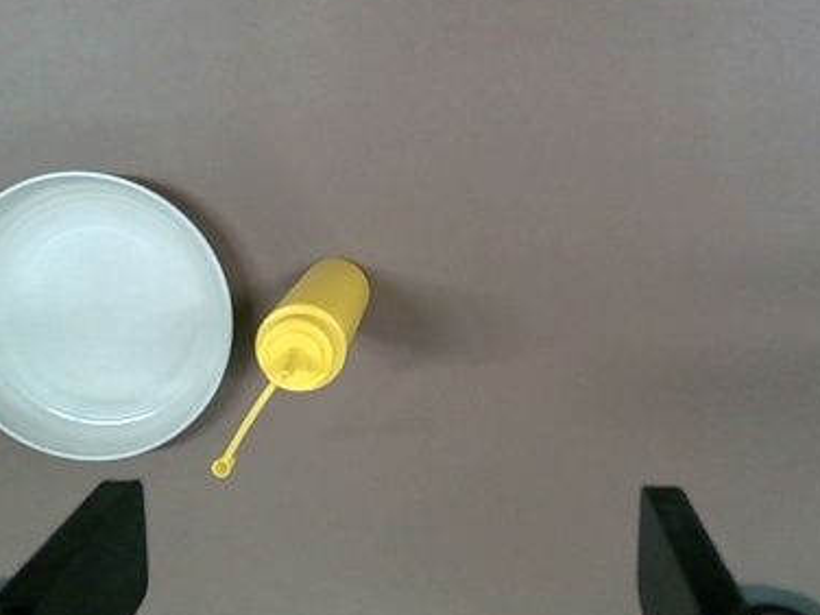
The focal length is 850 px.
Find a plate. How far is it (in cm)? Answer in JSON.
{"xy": [83, 312], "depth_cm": 58.1}
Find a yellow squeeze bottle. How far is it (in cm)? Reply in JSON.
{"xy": [306, 334], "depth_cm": 43.2}
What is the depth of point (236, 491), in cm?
60.0
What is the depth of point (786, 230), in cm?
57.1
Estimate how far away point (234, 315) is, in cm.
58.4
